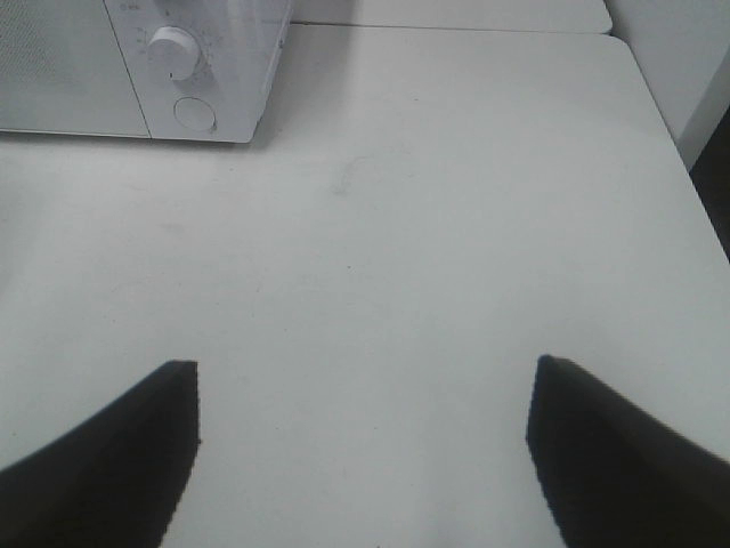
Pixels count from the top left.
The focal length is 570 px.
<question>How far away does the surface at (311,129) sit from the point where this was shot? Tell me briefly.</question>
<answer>56.0 cm from the camera.</answer>
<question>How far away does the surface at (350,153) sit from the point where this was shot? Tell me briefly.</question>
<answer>53.7 cm from the camera.</answer>
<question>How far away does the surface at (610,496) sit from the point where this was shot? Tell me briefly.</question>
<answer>8.9 cm from the camera.</answer>
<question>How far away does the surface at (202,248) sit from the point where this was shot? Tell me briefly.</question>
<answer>45.8 cm from the camera.</answer>
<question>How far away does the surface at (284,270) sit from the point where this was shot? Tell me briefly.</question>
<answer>44.5 cm from the camera.</answer>
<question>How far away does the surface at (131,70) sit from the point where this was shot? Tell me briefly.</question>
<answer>46.9 cm from the camera.</answer>
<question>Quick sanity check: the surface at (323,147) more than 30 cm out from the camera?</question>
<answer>Yes</answer>
